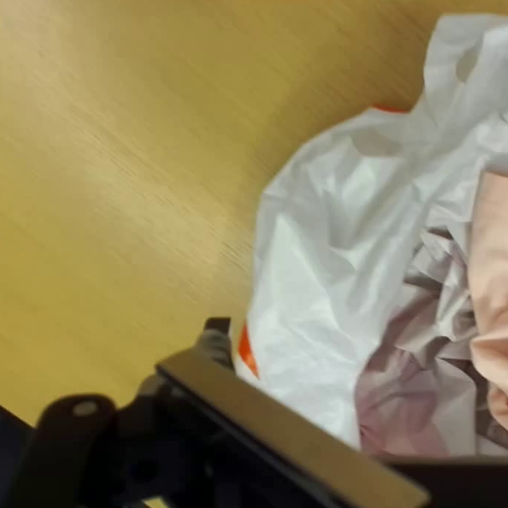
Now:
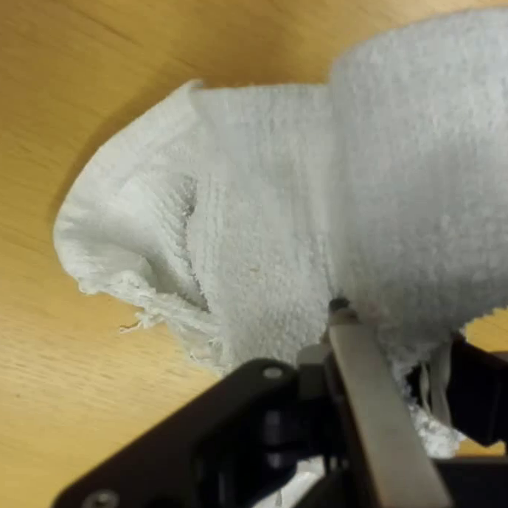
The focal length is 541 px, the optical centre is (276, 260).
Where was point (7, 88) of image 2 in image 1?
out of view
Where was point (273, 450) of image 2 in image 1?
on the gripper
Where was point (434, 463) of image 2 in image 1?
on the gripper
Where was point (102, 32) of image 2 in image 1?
out of view
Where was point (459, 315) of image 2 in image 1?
moved
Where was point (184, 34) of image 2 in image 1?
out of view
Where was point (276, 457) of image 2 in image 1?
on the gripper
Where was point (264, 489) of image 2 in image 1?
on the gripper
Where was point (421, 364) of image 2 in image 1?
on the gripper
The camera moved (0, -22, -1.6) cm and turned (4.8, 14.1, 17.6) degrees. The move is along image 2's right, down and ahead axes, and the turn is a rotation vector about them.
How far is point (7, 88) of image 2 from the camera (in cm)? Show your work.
Match in image 1: out of view, so can't triangulate
Estimated depth ≈ 25.4 cm
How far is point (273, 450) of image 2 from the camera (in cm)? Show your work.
Match in image 1: it moves with the camera, so can't triangulate
Estimated depth ≈ 11.8 cm
